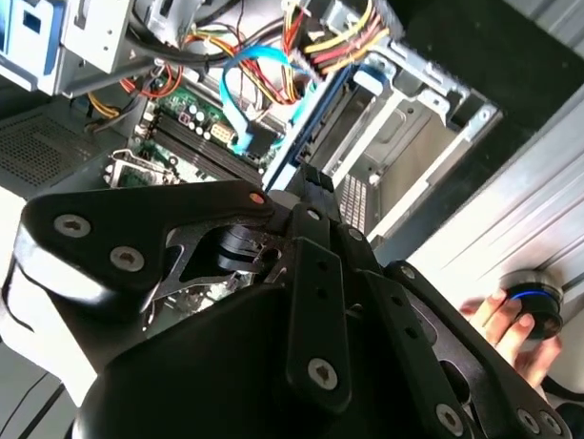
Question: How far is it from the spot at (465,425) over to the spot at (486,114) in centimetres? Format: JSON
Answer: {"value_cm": 16.8}

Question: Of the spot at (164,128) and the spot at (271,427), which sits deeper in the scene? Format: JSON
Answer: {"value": "spot at (164,128)"}

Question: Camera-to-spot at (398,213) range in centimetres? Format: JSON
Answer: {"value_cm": 23.1}

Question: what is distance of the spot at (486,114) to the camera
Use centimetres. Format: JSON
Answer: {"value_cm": 19.3}

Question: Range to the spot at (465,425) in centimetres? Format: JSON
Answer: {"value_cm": 7.0}

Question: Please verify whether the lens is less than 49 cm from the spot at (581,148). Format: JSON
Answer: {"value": true}

